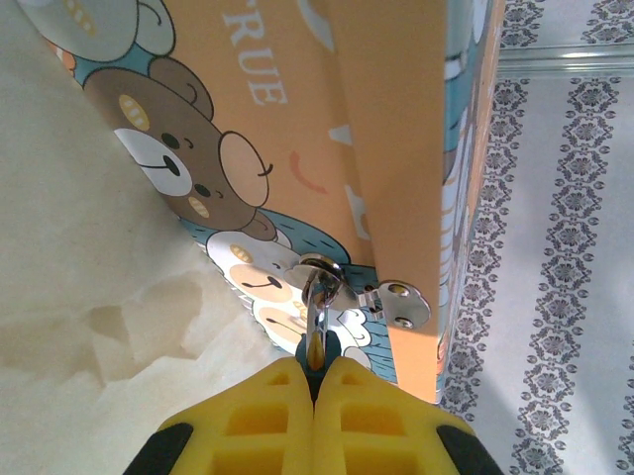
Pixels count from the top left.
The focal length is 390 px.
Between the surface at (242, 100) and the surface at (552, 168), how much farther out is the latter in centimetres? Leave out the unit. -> 60
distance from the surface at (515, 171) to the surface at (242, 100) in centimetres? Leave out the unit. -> 73
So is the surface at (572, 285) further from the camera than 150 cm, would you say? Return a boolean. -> False
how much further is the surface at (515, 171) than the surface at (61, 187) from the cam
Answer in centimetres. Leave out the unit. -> 60
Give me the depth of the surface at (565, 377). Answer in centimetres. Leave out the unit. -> 61
